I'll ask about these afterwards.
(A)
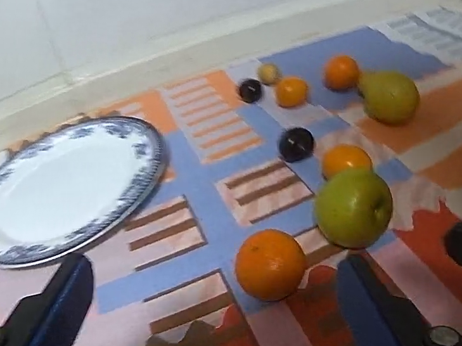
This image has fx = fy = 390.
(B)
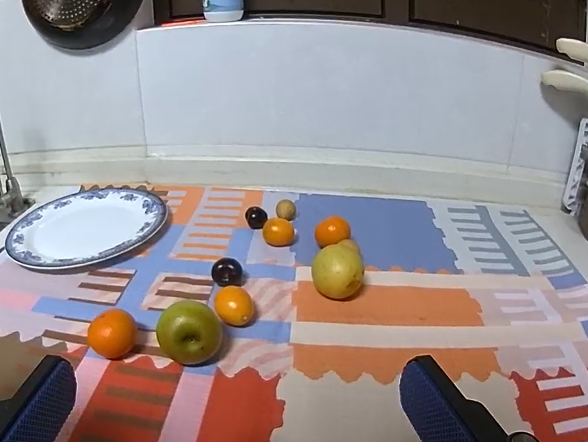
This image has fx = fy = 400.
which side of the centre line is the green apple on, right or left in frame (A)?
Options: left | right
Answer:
right
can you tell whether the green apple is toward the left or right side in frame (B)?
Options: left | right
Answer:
left
